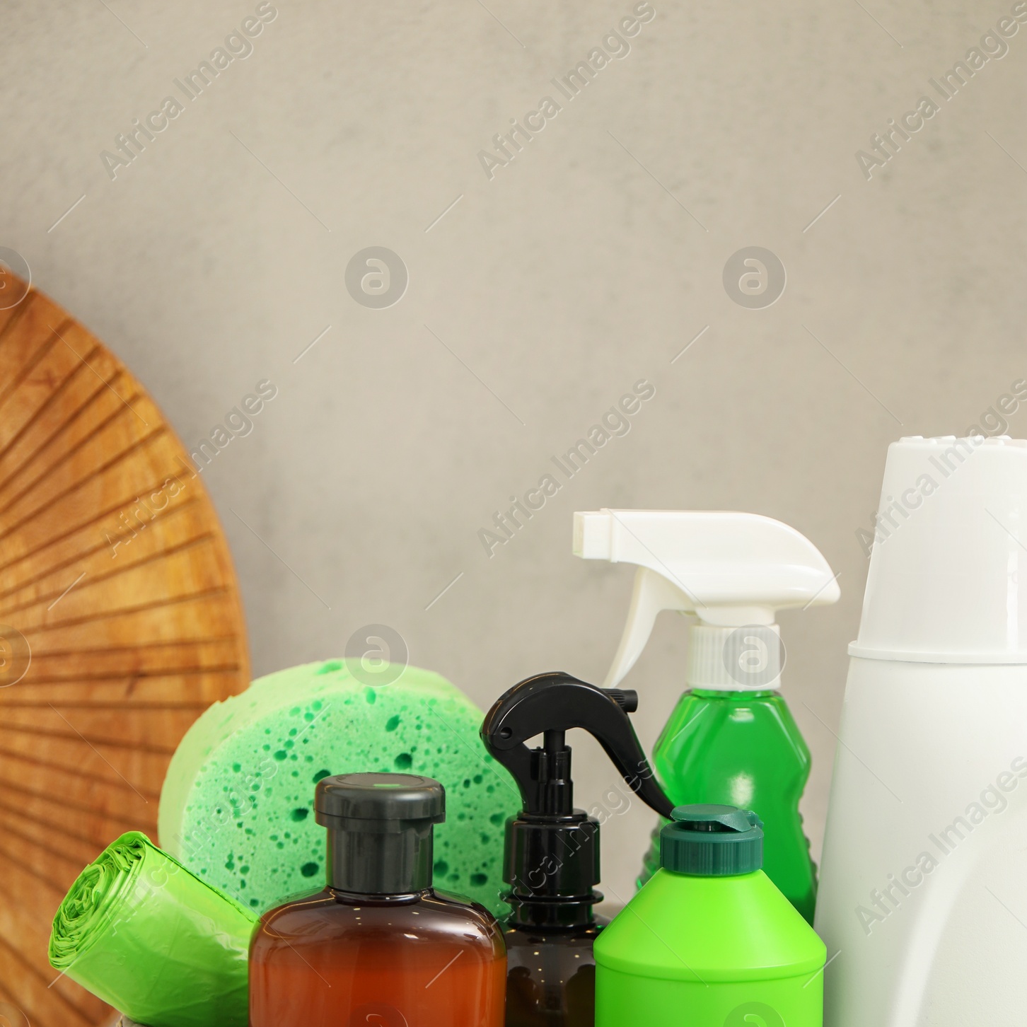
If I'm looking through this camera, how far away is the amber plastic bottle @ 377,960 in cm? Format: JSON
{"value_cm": 80.3}
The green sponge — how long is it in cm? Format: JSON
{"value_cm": 13.9}
